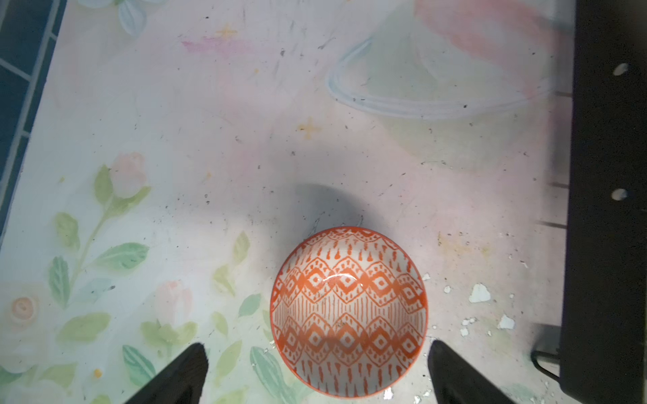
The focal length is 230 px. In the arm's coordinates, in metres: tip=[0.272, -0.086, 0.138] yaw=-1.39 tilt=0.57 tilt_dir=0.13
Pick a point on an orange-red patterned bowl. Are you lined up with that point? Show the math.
Orange-red patterned bowl: pixel (349, 296)
Going straight down, the gripper lands at: (313, 292)
Gap right in the picture ≈ 0.031 m
Gap up in the picture ≈ -0.004 m
Picture right, in the arm's axes = (cos(yaw), sin(yaw)) = (cos(-1.39), sin(-1.39)) = (0.180, -0.984)
Picture up, in the arm's axes = (-sin(yaw), cos(yaw)) = (0.984, 0.180)
Move = gap right × picture right + gap up × picture up = 0.031 × (0.180, -0.984) + (-0.004) × (0.984, 0.180) = (0.002, -0.031) m
New position = tip + move = (0.272, -0.086) + (0.002, -0.031) = (0.274, -0.117) m
Distance to move = √(0.002² + (-0.031)²) = 0.031 m
Lined up (within 0.02 m)? 0.031 ≥ 0.02, so no
